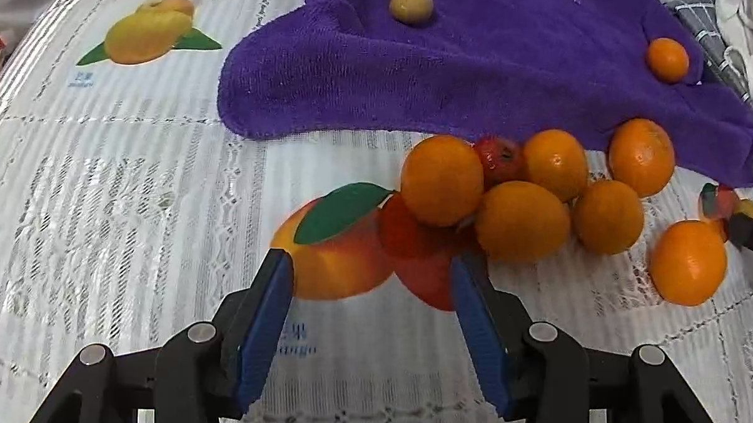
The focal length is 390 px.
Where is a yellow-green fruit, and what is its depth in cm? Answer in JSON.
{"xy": [143, 35], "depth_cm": 18.6}
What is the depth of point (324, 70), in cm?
14.9
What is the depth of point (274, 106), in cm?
15.4
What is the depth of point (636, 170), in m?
0.159
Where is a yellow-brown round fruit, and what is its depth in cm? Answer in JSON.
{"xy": [521, 224], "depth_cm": 12.9}
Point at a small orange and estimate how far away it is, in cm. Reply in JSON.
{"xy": [441, 170], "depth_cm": 13.3}
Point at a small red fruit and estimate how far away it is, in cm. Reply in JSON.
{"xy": [501, 157], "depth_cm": 15.0}
